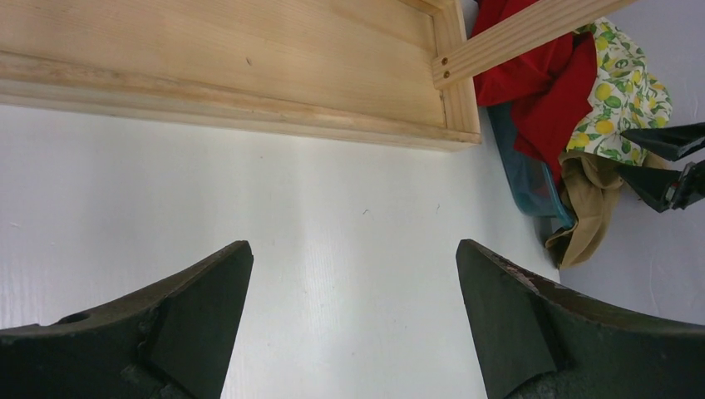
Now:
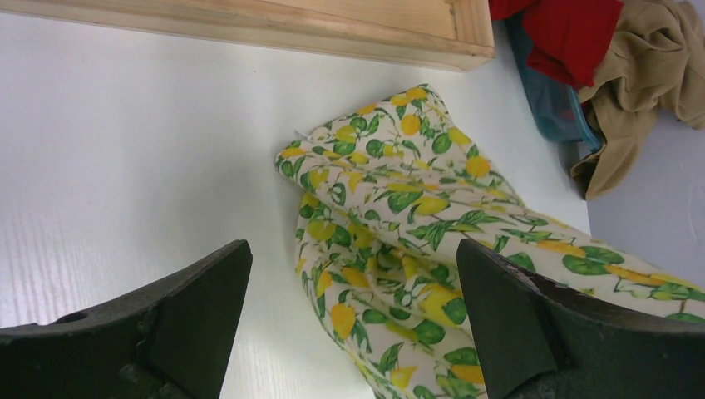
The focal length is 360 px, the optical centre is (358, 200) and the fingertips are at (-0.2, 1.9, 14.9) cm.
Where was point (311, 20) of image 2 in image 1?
[321, 115]
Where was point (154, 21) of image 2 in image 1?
[174, 115]
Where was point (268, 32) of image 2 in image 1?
[280, 124]
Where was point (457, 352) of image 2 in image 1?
out of view
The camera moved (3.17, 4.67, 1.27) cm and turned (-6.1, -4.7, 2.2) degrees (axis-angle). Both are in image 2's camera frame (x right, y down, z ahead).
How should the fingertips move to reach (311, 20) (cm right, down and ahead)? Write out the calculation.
Match in image 1: (321, 115)
Lens distortion: small
Without the rotation = (321, 115) rotated by (6.1, 4.7, -2.2) degrees = (346, 75)
Parallax in y = 75 − 20 = 55 px
Pixels from centre = 75 − 200 = -125 px
Depth = (focal length × move down − pixels from centre × move ahead) / parallax = (360 × 4.67 − (-125) × 1.27) / 55 = (1681.2 − (-158.75)) / 55 = 1839.95 / 55 = 33.5 cm
Right of the camera ≈ -4.4 cm
Down from the camera ≈ -16.9 cm
Offset = (right, down, depth) − fingertips = (-4.4, -16.9, 33.5) − (-0.2, 1.9, 14.9) = (-4.2, -18.8, 18.6) cm
Between the fingers? no
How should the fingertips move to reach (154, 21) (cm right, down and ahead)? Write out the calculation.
Match in image 1: (174, 115)
Lens distortion: small
Without the rotation = (174, 115) rotated by (6.1, 4.7, -2.2) degrees = (201, 84)
Parallax in y = 84 − 21 = 63 px
Pixels from centre = 84 − 200 = -116 px
Depth = (focal length × move down − pixels from centre × move ahead) / parallax = (360 × 4.67 − (-116) × 1.27) / 63 = (1681.2 − (-147.32)) / 63 = 1828.52 / 63 = 29.0 cm
Right of the camera ≈ -16.7 cm
Down from the camera ≈ -14.7 cm
Offset = (right, down, depth) − fingertips = (-16.7, -14.7, 29.0) − (-0.2, 1.9, 14.9) = (-16.5, -16.6, 14.1) cm
Between the fingers? no
